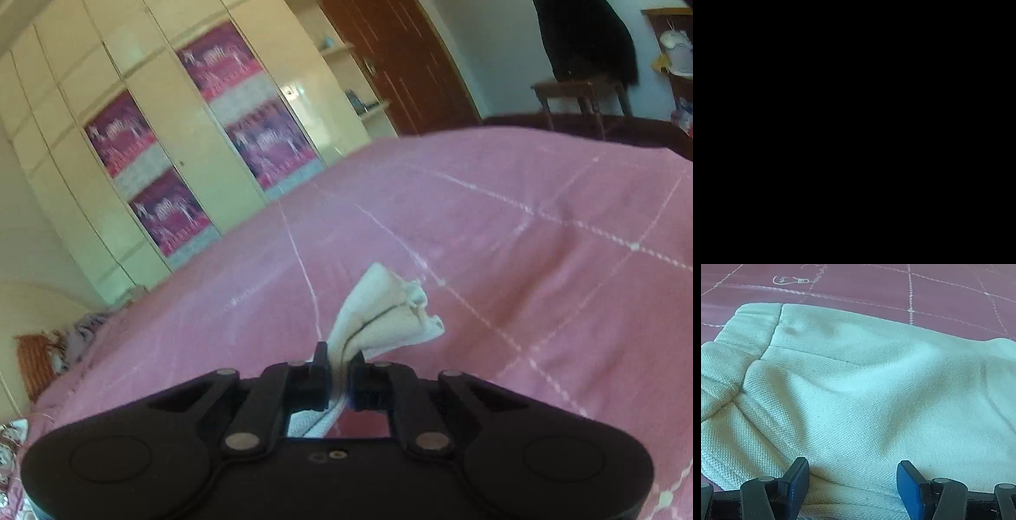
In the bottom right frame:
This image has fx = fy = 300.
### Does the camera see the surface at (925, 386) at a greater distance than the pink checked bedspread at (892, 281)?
No

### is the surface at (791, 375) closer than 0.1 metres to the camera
No

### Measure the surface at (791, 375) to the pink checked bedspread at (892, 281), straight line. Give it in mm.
347 millimetres

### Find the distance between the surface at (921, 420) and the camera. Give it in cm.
20.1 centimetres

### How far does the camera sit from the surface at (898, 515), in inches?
5.3 inches

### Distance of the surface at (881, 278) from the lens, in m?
0.482 metres

